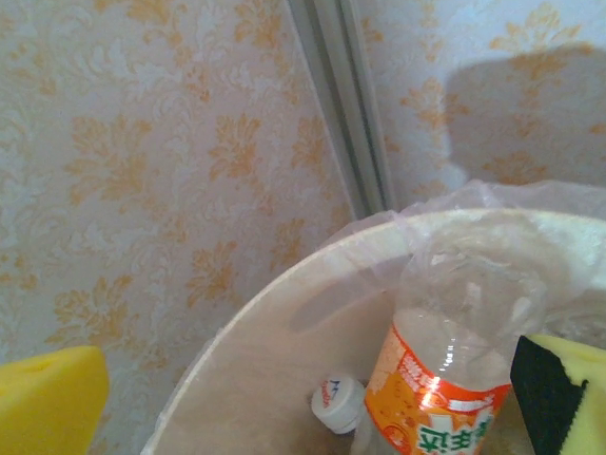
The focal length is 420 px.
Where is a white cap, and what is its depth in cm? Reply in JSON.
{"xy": [335, 404], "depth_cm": 24.1}
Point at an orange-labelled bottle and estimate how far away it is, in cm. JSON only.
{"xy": [440, 391], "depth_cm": 16.7}
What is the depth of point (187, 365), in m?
0.31
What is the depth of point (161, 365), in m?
0.29
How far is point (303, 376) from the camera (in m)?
0.24
